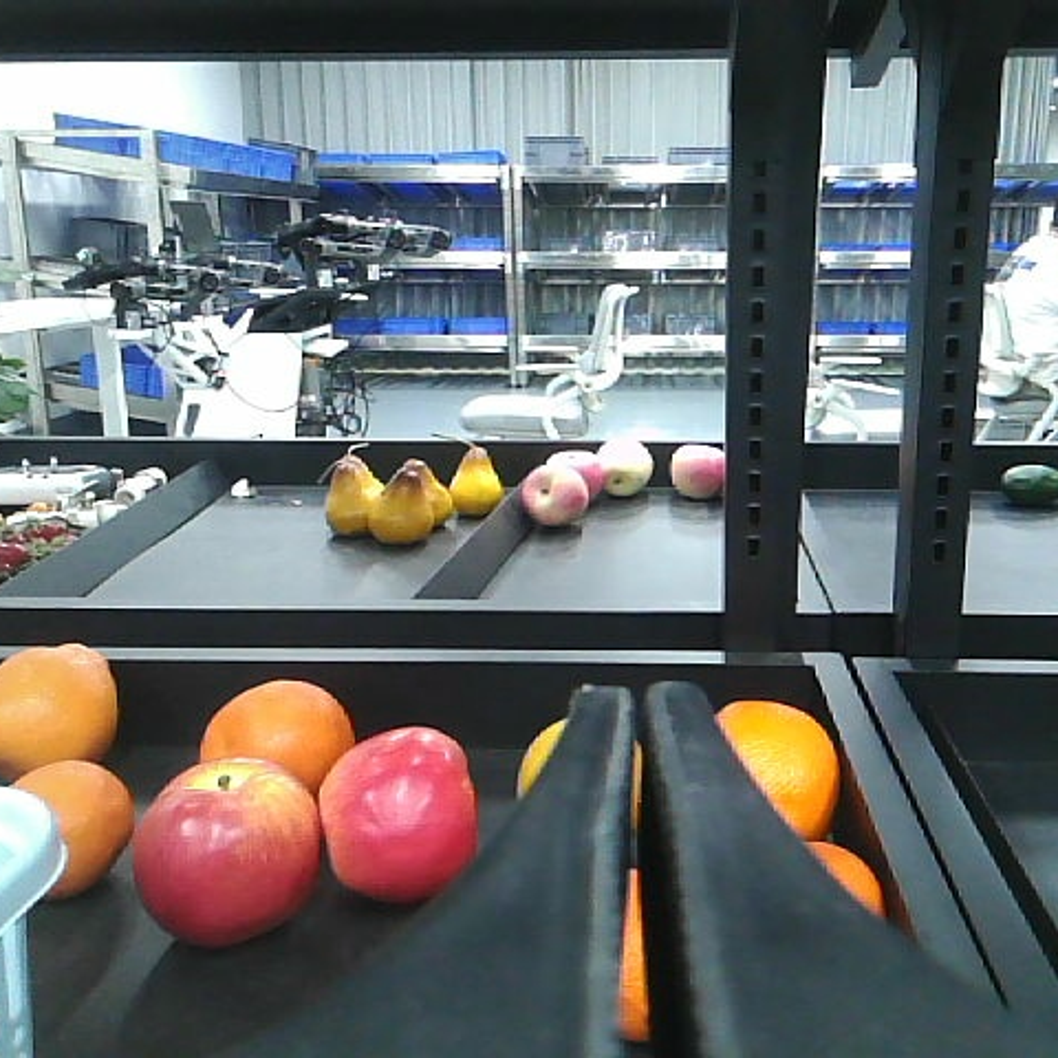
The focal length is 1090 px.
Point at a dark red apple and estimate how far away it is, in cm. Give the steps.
Position in the image: (228, 843)
Opposite edges: (227, 759), (227, 944)
Span in the image = 944 - 759 = 185 px
Physical span ≈ 9.5 cm
Distance = focal length · physical span / span in the image = 1090 · 9.5 / 185 = 56.0 cm
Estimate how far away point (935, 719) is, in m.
0.766
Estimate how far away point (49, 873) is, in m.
0.409
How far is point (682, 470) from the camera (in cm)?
149.8
